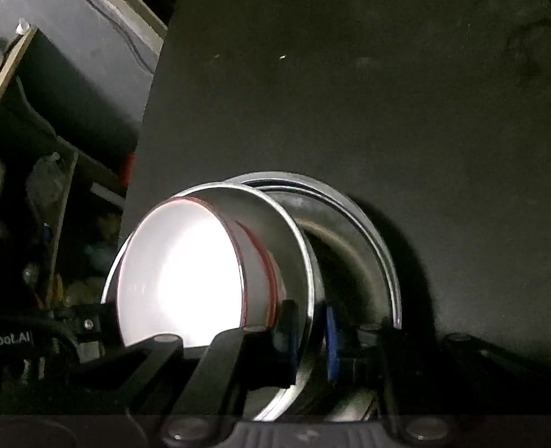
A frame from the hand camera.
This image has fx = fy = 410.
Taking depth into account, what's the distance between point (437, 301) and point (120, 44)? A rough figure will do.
107 cm
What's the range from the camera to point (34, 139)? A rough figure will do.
108 cm
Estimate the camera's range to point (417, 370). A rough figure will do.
8 cm
